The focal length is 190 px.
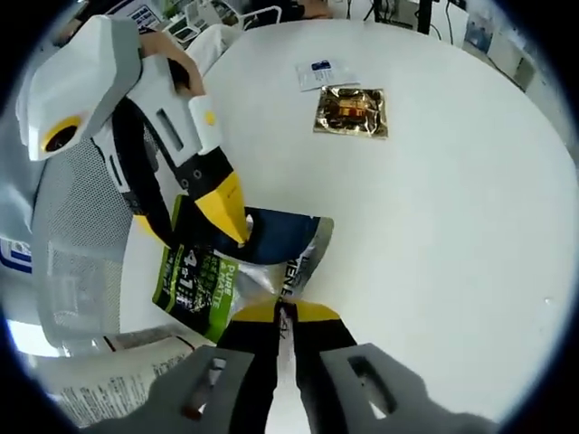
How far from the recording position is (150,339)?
0.095 metres

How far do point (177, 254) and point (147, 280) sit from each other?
0.065m

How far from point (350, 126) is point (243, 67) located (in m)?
0.195

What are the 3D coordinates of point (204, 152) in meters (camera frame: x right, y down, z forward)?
(-0.043, -0.033, 0.087)

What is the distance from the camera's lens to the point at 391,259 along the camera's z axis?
11.3 centimetres

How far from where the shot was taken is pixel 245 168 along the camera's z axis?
159 mm

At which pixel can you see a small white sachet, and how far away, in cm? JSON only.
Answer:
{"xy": [326, 72], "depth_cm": 16.7}

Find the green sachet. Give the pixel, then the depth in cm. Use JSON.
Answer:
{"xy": [194, 280], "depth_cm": 14.2}

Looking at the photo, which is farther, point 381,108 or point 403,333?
point 381,108

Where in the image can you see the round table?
[452,226]

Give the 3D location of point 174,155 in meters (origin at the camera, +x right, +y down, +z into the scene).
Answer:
(-0.061, -0.033, 0.086)

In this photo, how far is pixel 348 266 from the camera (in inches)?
4.71

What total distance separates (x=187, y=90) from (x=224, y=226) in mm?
85

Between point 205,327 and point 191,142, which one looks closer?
point 191,142

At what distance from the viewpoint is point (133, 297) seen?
0.165 meters

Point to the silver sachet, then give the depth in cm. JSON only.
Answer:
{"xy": [298, 262], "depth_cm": 12.6}

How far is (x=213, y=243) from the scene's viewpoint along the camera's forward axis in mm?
146

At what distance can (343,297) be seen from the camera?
0.116 meters

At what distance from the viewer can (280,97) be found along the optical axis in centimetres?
17.2

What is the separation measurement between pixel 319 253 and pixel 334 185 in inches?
1.98

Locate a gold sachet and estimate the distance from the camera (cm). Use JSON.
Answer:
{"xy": [351, 111], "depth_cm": 14.7}
